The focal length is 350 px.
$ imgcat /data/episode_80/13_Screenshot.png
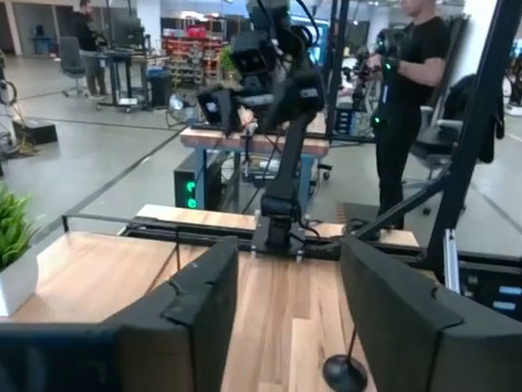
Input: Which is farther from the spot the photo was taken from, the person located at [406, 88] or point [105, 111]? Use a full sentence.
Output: Ranking the person located at [406, 88] and point [105, 111] by depth, the farther comes out as point [105, 111].
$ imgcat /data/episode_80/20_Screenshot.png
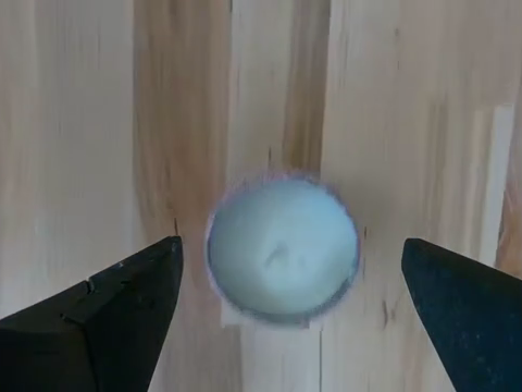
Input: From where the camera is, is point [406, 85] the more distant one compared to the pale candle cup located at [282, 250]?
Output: yes
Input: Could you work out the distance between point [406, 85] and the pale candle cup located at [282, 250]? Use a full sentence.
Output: Measured point to point, point [406, 85] and the pale candle cup located at [282, 250] are 0.10 meters apart.
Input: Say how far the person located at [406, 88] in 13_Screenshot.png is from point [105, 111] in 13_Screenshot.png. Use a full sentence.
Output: The actual distance between the person located at [406, 88] in 13_Screenshot.png and point [105, 111] in 13_Screenshot.png is close to 4.95 meters.
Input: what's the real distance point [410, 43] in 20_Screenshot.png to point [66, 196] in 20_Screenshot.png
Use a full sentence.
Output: Point [66, 196] in 20_Screenshot.png lies at a distance from point [410, 43] in 20_Screenshot.png of about 0.18 meters.
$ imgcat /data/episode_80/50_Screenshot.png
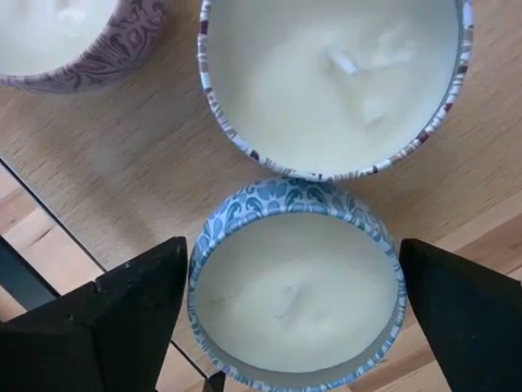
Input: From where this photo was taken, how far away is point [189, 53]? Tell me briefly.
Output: Along the camera's viewing axis, point [189, 53] is 0.11 meters out.
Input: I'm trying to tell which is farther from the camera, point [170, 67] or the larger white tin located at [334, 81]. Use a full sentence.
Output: Between point [170, 67] and the larger white tin located at [334, 81], the more distant from the lens is point [170, 67].
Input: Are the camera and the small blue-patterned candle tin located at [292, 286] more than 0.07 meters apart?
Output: yes
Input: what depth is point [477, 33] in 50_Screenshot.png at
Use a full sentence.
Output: From where the picture was taken, point [477, 33] in 50_Screenshot.png is about 0.24 meters away.
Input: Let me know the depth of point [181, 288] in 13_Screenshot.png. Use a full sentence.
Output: From the look of it, point [181, 288] in 13_Screenshot.png is 0.07 meters from the camera.
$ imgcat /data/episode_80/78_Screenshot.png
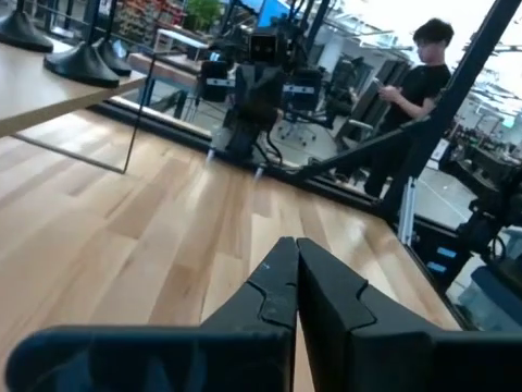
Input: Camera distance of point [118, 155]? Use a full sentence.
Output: The estimated depth of point [118, 155] from the camera is 0.59 meters.
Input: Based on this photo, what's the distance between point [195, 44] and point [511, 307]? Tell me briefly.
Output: Point [195, 44] and point [511, 307] are 2.32 meters apart.
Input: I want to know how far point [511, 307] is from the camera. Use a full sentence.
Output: From the viewpoint of this photo, point [511, 307] is 1.78 meters away.
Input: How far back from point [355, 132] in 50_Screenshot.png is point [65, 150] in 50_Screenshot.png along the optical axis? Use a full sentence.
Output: Subtracting the depth of point [355, 132] in 50_Screenshot.png from that of point [65, 150] in 50_Screenshot.png gives 0.03 meters.
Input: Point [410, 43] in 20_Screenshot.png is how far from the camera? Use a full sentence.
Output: The camera sees point [410, 43] in 20_Screenshot.png at a depth of 0.16 meters.
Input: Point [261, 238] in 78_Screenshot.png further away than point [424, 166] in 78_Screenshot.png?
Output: no
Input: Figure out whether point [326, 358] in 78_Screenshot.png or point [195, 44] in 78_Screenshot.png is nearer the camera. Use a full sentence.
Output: Depth-wise, of point [195, 44] in 78_Screenshot.png and point [326, 358] in 78_Screenshot.png, the nearer is point [326, 358] in 78_Screenshot.png.
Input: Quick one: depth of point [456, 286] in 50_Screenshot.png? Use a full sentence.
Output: The range from the camera to point [456, 286] in 50_Screenshot.png is 0.08 meters.
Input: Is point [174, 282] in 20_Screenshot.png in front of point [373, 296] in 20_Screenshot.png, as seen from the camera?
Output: yes
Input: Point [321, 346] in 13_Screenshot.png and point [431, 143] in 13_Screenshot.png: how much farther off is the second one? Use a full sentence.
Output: The camera's distance to point [431, 143] in 13_Screenshot.png is greater than its distance to point [321, 346] in 13_Screenshot.png by 2.64 meters.
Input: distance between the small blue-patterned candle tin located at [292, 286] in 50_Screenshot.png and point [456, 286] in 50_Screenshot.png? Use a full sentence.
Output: Between the small blue-patterned candle tin located at [292, 286] in 50_Screenshot.png and point [456, 286] in 50_Screenshot.png, the distance is 0.04 meters.
